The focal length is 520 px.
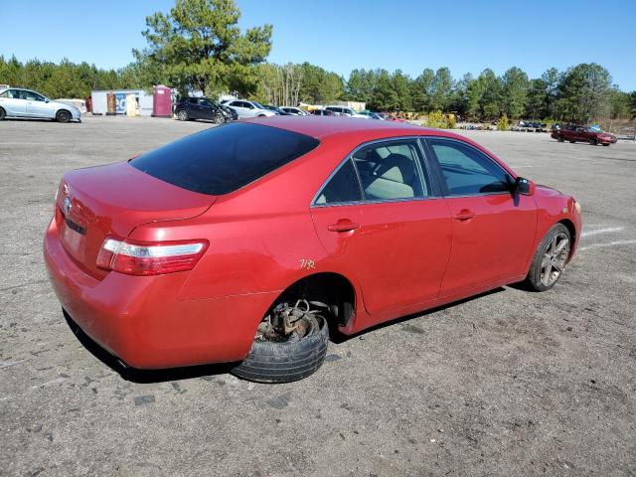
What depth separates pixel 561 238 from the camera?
16.2 feet

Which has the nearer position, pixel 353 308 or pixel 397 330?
pixel 353 308

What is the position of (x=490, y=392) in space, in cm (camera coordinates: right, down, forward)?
(104, 92, 314)

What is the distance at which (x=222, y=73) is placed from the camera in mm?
51250

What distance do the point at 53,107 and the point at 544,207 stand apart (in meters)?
25.9

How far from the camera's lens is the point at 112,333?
2.48 m

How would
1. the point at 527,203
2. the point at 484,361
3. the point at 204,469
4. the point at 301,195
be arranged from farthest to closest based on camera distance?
1. the point at 527,203
2. the point at 484,361
3. the point at 301,195
4. the point at 204,469

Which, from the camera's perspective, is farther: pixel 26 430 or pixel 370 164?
pixel 370 164

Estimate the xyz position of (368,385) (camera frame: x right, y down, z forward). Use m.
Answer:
(0.30, 0.87, 3.10)

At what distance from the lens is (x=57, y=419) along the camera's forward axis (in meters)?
2.56

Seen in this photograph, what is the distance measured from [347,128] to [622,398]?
239 centimetres

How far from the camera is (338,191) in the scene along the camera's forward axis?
3064 millimetres

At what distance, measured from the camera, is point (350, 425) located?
2.71 meters

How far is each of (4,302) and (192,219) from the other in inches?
86.7

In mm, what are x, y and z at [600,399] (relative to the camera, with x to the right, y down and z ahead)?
(1701, 972, 3141)

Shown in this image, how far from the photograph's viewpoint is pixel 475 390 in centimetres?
315

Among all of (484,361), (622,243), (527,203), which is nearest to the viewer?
(484,361)

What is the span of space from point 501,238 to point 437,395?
5.00ft

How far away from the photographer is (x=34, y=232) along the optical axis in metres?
5.65

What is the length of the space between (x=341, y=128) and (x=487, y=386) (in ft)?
6.13

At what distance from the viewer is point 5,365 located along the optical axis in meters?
2.99

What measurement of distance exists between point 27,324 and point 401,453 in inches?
102

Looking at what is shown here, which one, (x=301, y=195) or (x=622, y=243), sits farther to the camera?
(x=622, y=243)
